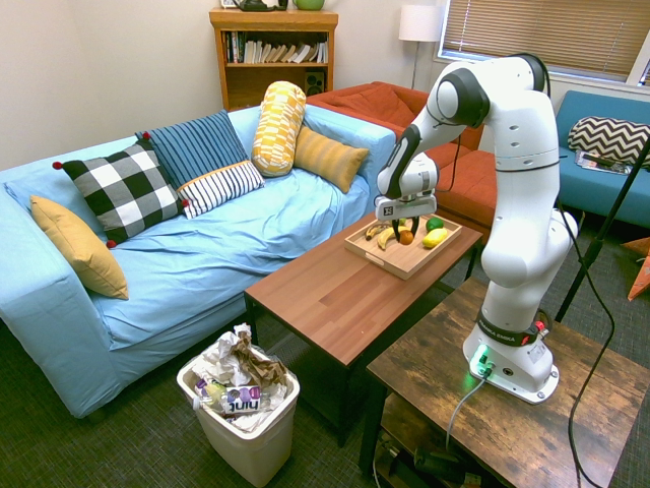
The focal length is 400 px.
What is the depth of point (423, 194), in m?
1.27
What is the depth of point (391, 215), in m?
1.32
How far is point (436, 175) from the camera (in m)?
1.14
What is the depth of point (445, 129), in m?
0.94
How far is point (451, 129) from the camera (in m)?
0.94
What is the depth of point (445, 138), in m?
0.97
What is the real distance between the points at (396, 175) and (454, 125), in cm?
20.5
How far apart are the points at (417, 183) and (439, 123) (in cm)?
22.1
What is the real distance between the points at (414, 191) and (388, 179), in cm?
9.1
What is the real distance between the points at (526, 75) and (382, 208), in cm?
60.8
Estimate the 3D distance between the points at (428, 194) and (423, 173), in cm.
16.0
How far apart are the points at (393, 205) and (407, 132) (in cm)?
33.5
